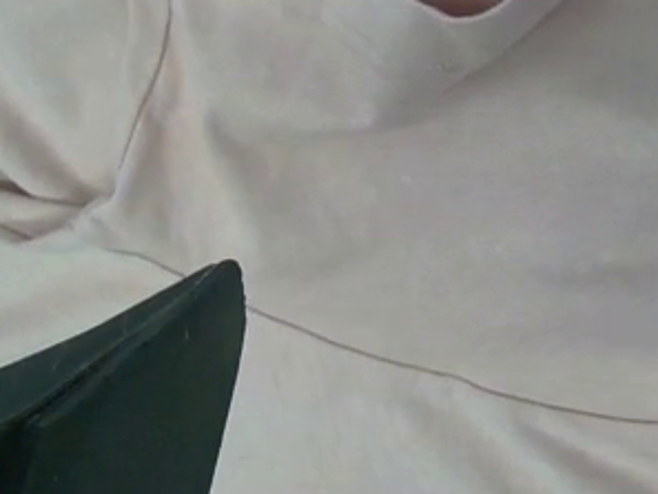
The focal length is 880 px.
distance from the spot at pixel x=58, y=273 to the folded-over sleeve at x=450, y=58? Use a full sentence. The direct distance between the spot at pixel x=58, y=273 and the folded-over sleeve at x=450, y=58 works out to 0.16 m.
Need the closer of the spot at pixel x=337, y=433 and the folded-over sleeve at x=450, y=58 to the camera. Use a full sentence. Comparing how far the spot at pixel x=337, y=433 and the folded-over sleeve at x=450, y=58 are from the camera, the nearer is the folded-over sleeve at x=450, y=58.
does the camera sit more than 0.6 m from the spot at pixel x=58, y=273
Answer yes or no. no
